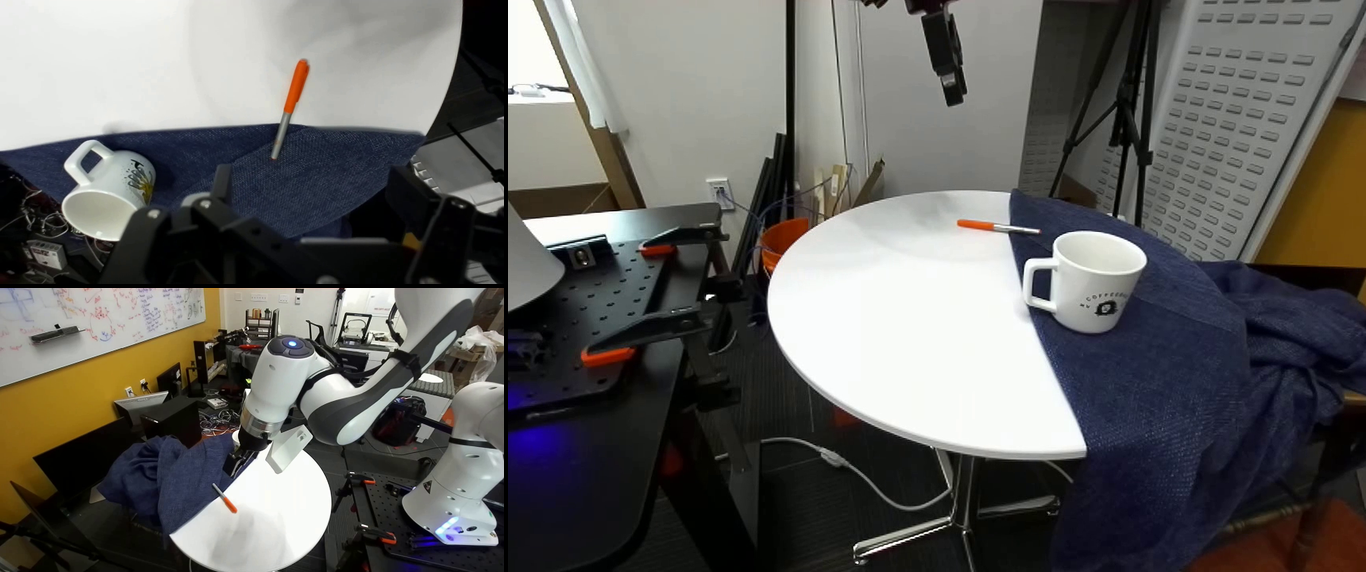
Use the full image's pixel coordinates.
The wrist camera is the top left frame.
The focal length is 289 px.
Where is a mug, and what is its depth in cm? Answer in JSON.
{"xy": [118, 181], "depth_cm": 32.7}
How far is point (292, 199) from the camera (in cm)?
44.7
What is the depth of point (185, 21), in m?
0.297
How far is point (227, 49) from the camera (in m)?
0.315
